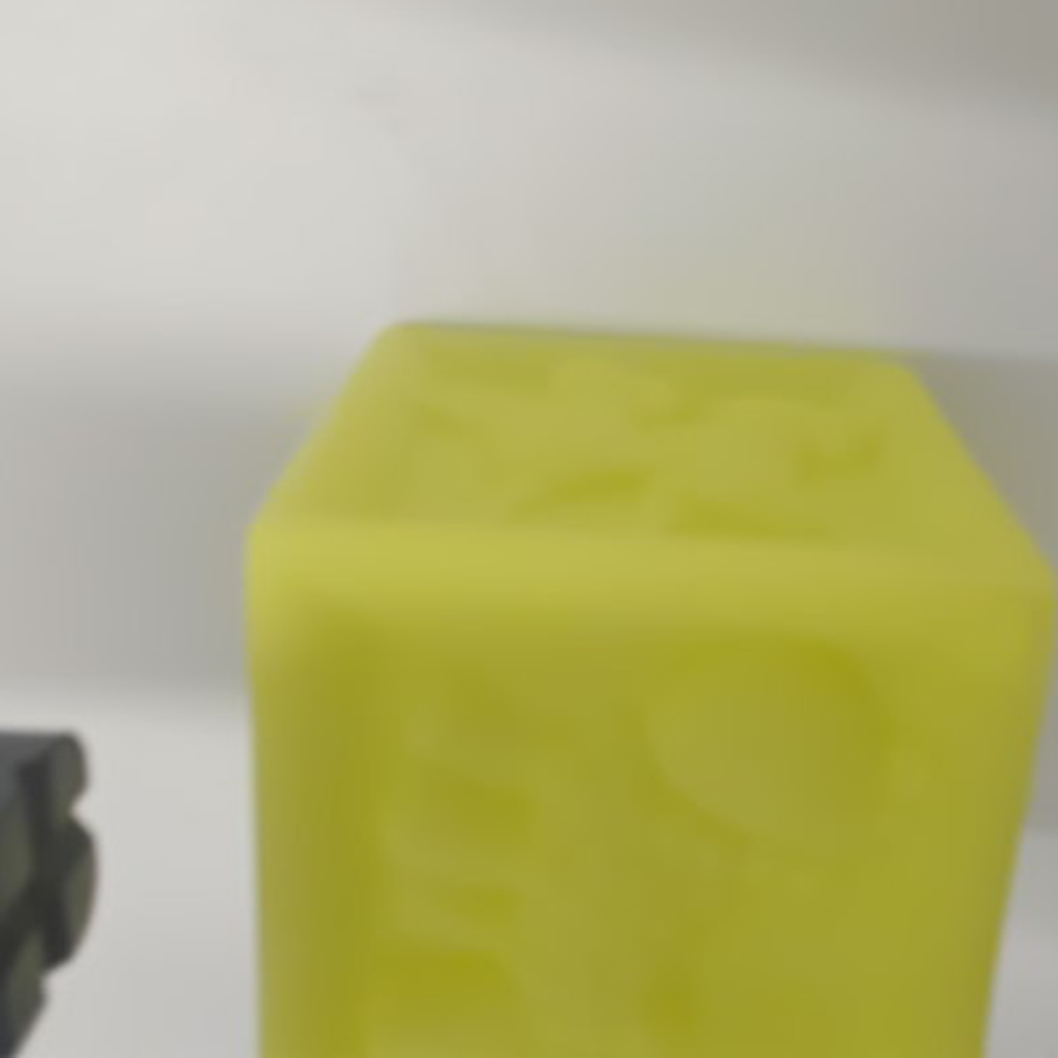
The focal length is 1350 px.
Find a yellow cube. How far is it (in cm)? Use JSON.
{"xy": [650, 642], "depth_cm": 8.9}
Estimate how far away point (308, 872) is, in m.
0.09
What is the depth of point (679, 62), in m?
0.13
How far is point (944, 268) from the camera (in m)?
0.13
